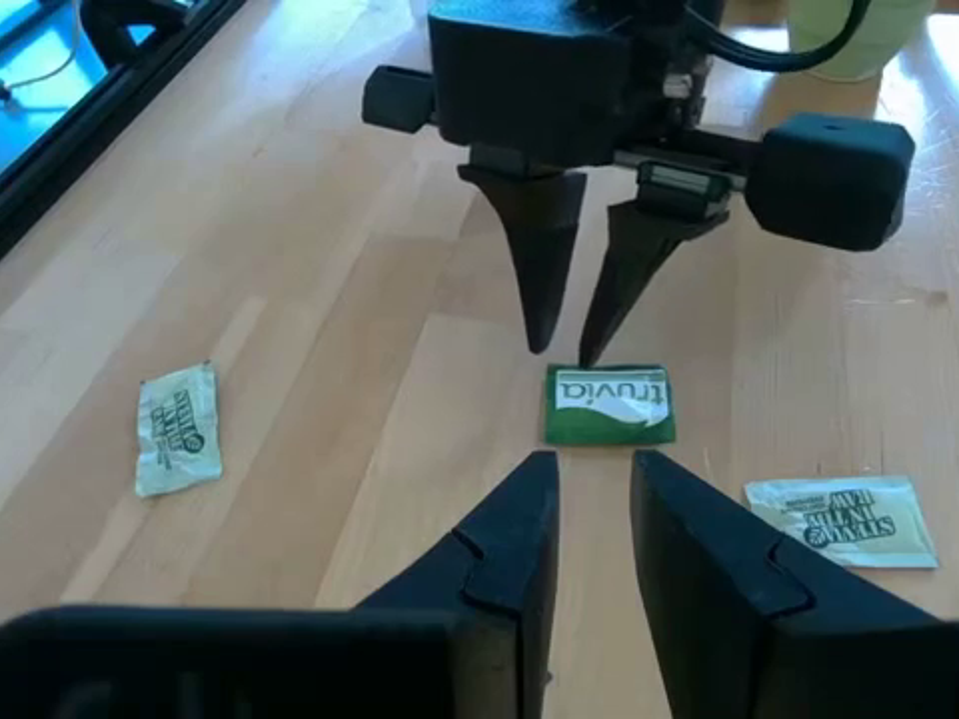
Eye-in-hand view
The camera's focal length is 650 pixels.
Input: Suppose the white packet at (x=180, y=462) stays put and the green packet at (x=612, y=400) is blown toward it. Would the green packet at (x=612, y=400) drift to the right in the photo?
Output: no
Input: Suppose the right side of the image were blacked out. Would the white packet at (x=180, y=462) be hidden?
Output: no
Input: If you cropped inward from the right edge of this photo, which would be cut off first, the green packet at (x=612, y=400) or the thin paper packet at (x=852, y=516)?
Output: the thin paper packet
